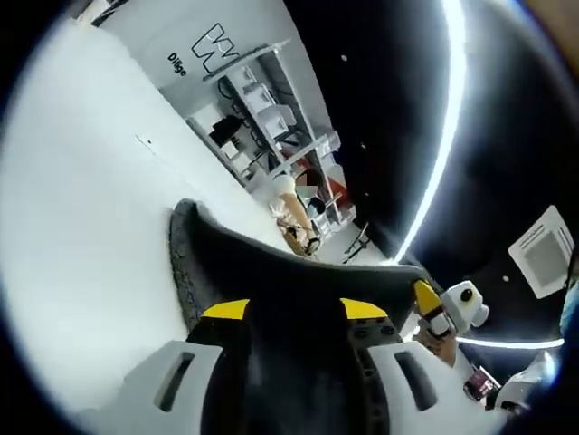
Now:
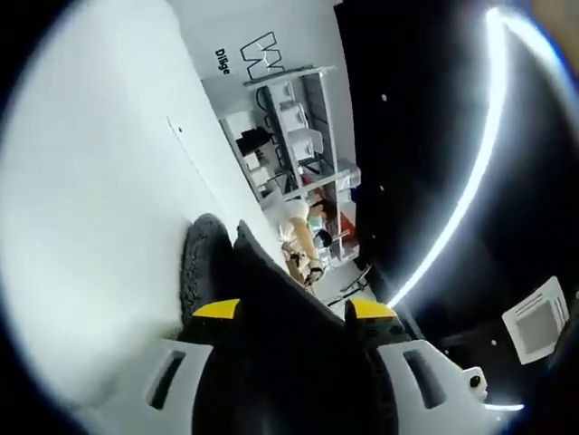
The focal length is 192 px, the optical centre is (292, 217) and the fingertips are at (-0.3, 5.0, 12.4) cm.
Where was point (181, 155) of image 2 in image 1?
[157, 164]
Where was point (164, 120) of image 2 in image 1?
[133, 138]
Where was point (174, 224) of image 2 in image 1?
[161, 225]
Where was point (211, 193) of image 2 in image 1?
[190, 188]
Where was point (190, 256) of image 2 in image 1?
[178, 246]
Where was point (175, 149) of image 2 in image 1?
[149, 159]
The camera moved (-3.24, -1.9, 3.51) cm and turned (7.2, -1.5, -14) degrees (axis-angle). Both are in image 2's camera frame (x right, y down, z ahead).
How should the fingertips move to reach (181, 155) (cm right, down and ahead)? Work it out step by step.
Same point in image 1: (157, 164)
Lens distortion: too large to triangulate
Depth ≈ 21.1 cm
Right of the camera ≈ -14.5 cm
Down from the camera ≈ -8.1 cm
From the fingertips = (right, down, depth) − fingertips = (-14.5, -8.1, 21.1) − (-0.3, 5.0, 12.4) = (-14.2, -13.1, 8.7) cm
Between the fingers? no
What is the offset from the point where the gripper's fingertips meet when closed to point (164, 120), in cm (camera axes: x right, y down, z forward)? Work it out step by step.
Same point in image 1: (133, 138)
Lens distortion: too large to triangulate
Depth ≈ 17.8 cm
Right of the camera ≈ -16.1 cm
Down from the camera ≈ -12.2 cm
From the fingertips = (right, down, depth) − fingertips = (-16.1, -12.2, 17.8) − (-0.3, 5.0, 12.4) = (-15.8, -17.2, 5.4) cm
Between the fingers? no
